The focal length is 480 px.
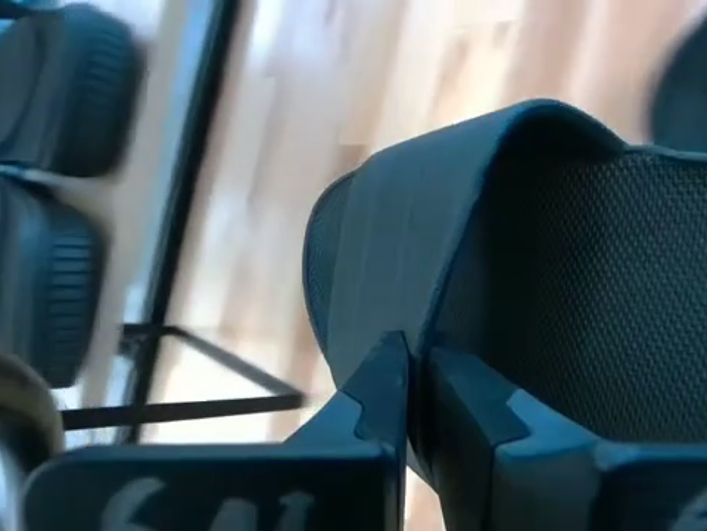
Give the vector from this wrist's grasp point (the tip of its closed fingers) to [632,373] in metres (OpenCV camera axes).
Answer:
(0.058, 0.008, 0.012)

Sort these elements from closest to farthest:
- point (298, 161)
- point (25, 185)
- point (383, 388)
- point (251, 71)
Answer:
1. point (383, 388)
2. point (25, 185)
3. point (298, 161)
4. point (251, 71)

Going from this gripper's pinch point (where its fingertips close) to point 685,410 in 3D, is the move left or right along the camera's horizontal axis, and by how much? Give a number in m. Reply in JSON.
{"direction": "right", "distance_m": 0.069}

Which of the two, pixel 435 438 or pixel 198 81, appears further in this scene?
pixel 198 81

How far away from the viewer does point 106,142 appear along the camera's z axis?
23.3cm

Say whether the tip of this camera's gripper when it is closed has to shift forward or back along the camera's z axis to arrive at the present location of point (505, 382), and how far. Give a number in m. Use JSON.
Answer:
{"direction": "back", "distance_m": 0.033}

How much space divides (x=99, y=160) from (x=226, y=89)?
0.27 meters

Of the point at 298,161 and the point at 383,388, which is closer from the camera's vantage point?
the point at 383,388

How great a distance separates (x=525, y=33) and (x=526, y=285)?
7.59 inches

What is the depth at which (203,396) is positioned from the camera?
0.43 metres

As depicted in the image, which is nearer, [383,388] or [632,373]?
[383,388]

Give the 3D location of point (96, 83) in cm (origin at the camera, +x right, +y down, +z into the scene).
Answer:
(-11.7, -8.3, 22.3)

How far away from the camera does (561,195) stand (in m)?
0.13

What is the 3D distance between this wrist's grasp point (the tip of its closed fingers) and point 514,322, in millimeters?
41

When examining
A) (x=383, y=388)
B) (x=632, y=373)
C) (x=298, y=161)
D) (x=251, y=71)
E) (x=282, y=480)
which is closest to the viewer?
(x=282, y=480)

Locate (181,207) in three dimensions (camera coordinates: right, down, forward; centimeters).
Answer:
(-17.4, -5.9, 49.4)

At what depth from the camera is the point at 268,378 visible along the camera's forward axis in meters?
0.38

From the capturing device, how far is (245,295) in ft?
1.35

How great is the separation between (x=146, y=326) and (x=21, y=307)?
310 mm

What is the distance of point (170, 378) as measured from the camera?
1.570 ft

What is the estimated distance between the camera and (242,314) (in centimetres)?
41.3

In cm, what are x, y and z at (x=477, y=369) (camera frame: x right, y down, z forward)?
(2.2, 1.8, 8.2)

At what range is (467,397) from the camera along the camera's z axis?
0.234 feet

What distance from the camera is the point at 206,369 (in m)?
0.44

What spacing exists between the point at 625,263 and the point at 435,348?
0.226ft

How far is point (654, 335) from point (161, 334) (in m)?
0.46
